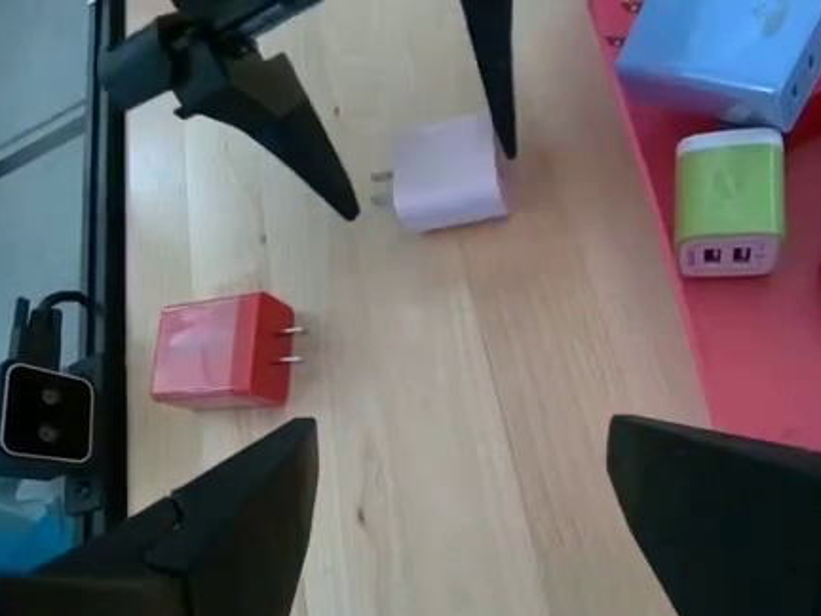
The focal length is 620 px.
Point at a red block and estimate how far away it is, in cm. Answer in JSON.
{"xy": [223, 348], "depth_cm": 26.4}
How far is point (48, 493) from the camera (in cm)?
31.1
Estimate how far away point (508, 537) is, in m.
0.22
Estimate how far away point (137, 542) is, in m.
0.06
